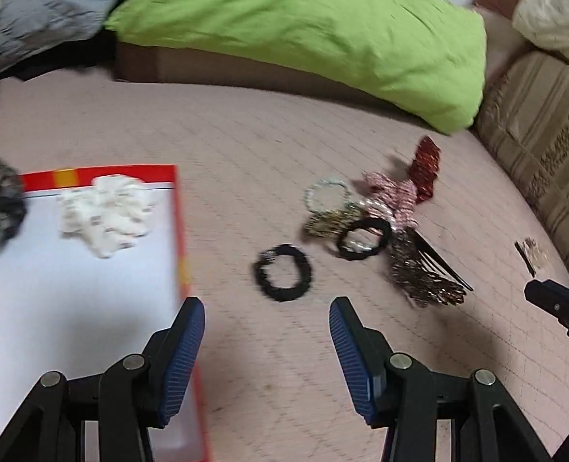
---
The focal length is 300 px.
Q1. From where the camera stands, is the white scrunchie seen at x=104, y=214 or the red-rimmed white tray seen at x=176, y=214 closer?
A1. white scrunchie

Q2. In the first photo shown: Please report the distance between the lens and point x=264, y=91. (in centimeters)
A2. 50.0

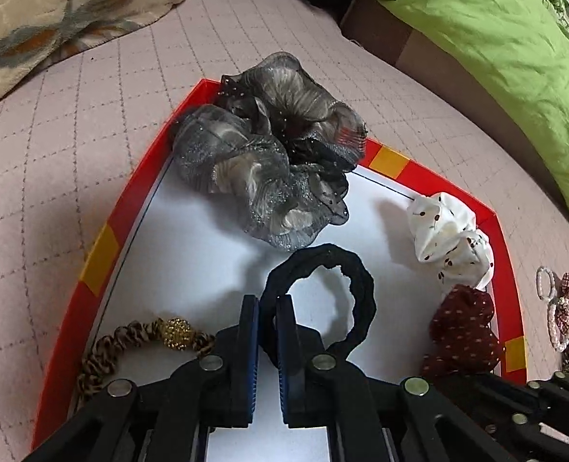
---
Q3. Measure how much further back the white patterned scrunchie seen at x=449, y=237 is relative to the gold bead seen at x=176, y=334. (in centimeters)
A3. 4.4

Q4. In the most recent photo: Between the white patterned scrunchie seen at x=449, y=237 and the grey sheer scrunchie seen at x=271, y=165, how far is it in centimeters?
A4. 10.9

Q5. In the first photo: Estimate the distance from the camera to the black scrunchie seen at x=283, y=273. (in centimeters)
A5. 26.4

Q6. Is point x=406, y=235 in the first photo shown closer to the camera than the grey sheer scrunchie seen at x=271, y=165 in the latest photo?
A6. No

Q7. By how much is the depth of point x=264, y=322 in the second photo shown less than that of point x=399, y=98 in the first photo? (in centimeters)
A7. 37.4

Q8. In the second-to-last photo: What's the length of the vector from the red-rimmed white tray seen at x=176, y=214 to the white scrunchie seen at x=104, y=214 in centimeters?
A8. 6.6

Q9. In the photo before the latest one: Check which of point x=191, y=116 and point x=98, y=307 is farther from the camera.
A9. point x=191, y=116

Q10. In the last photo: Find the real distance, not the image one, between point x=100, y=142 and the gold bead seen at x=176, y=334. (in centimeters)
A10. 12.5

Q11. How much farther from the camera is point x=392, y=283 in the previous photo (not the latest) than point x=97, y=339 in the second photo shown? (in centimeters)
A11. 18.8

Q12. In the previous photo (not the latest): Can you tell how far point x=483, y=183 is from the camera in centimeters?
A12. 47.2

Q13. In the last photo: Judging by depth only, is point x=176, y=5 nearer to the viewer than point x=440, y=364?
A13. No

